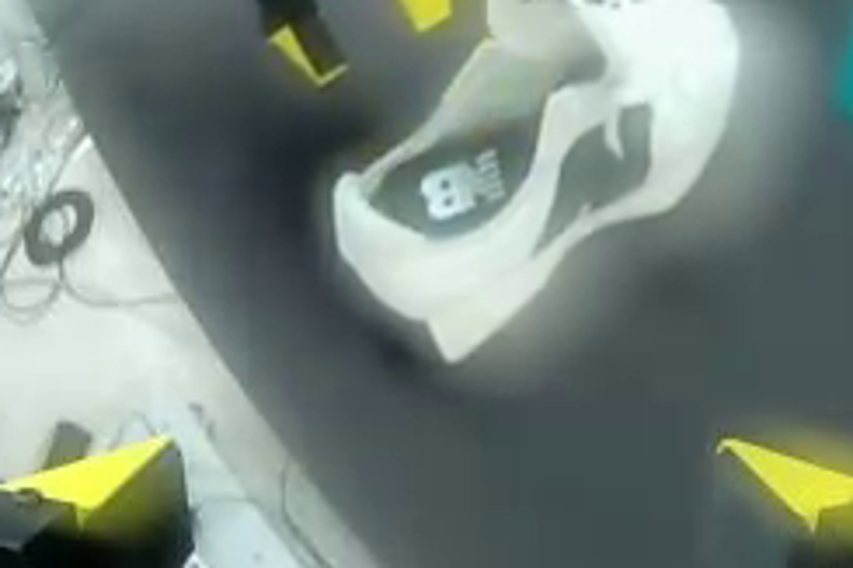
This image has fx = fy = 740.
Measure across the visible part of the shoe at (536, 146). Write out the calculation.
Real size: about 12.5 cm
Opposite edges: (453, 81), (628, 218)
Apparent size = sqrt((628 - 453)^2 + (218 - 81)^2) = 222 px
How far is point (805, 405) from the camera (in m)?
0.35
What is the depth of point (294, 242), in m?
0.46
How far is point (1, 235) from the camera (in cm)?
153.1
